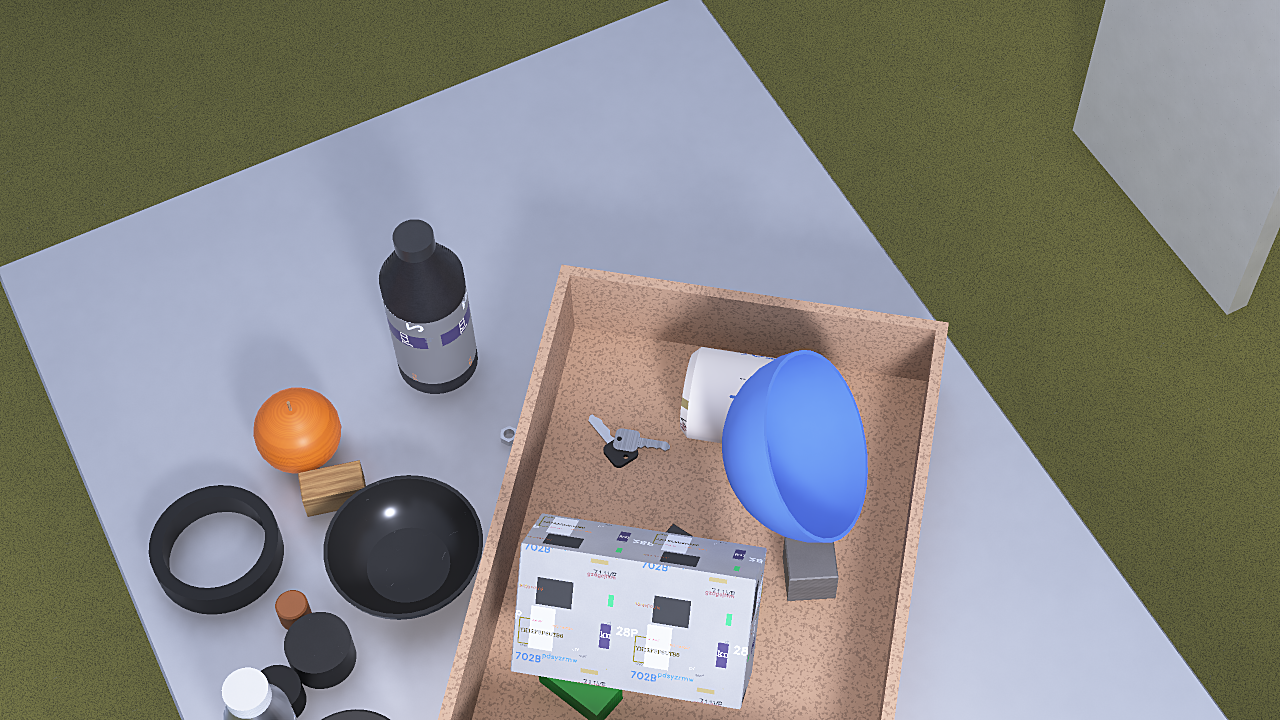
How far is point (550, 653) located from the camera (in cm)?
132.5

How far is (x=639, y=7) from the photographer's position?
9.813ft

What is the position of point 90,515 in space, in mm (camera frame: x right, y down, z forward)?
(-715, 202, 2527)

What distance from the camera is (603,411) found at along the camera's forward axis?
1517mm

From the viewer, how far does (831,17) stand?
116.96 inches

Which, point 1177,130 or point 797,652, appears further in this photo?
point 1177,130

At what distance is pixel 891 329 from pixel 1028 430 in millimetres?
1142

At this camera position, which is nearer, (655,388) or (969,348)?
(655,388)

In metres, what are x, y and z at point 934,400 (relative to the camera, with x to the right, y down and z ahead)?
(0.217, 0.030, 1.431)

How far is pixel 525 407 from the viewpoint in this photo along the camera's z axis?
143.6cm

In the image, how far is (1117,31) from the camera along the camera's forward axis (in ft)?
8.572

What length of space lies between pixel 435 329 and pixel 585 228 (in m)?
0.211

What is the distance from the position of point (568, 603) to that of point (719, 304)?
11.65 inches

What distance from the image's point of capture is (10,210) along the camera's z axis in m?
2.803

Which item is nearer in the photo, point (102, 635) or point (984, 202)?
point (102, 635)

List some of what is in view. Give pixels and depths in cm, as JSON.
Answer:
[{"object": "bottle", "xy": [428, 311], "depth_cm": 143.7}]

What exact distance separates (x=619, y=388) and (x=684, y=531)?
0.151 metres

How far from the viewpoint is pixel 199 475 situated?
1.497 meters
